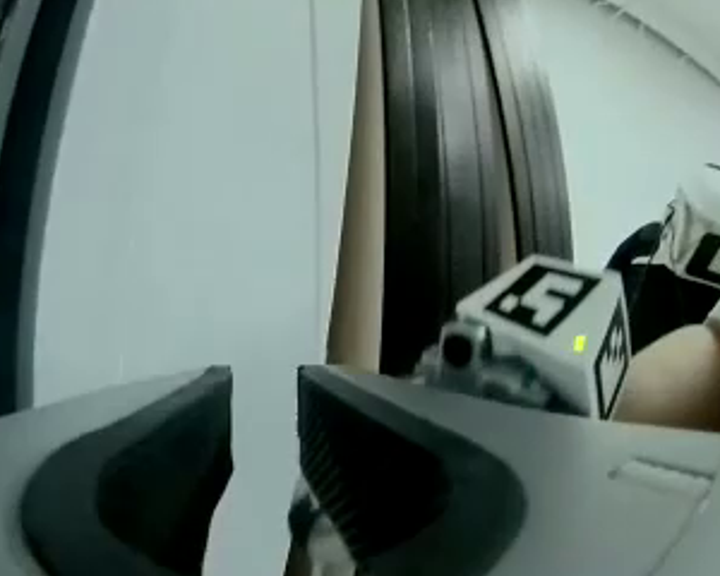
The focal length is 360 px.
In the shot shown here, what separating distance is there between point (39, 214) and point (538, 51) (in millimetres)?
778

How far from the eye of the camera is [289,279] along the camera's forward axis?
0.959 ft

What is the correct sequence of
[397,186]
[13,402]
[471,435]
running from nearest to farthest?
1. [471,435]
2. [13,402]
3. [397,186]

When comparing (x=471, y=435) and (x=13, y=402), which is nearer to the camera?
(x=471, y=435)

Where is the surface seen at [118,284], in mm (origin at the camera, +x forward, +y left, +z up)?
(243, 184, -5)

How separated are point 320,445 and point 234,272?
0.196 m

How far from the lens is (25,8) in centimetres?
12.8

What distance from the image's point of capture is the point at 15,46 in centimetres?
13.5

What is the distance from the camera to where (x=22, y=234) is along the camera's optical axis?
0.185m

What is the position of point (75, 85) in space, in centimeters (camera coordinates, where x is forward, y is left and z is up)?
(19.9, 22.4, 15.7)

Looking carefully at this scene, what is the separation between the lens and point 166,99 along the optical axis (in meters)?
0.231

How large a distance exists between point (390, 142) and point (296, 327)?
211mm

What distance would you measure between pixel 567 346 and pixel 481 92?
0.495 m

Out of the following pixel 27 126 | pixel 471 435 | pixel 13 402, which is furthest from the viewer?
pixel 13 402

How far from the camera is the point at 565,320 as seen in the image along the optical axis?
183mm

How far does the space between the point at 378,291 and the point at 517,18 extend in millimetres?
569

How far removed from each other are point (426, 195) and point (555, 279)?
0.204 meters

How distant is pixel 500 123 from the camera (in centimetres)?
55.2

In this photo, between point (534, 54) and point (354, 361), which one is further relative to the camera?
point (534, 54)

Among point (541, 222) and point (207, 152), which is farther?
point (541, 222)

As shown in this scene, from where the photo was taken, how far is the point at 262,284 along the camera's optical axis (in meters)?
0.285

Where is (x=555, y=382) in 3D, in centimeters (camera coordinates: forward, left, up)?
(16.8, -8.9, -4.5)

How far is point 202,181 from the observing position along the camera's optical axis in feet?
0.832
